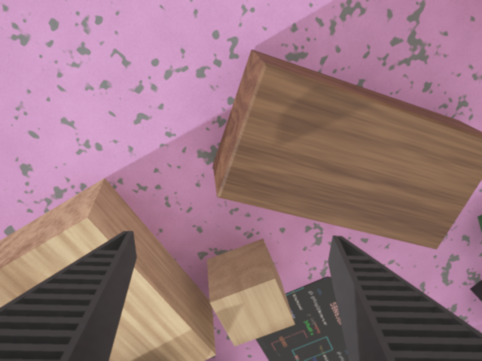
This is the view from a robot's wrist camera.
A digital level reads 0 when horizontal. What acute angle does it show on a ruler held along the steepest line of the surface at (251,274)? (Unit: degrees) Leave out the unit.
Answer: 90
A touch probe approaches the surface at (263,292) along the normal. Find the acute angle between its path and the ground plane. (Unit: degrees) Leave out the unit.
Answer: 90
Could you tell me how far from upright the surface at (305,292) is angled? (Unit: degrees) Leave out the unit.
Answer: 90
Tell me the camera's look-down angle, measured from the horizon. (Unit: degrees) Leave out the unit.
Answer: 63
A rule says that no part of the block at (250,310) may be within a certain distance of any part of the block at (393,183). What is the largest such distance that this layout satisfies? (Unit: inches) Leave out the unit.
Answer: 1.3
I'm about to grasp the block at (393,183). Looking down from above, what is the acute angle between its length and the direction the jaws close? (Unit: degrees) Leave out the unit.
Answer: 17
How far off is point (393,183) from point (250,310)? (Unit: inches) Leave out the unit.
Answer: 3.2
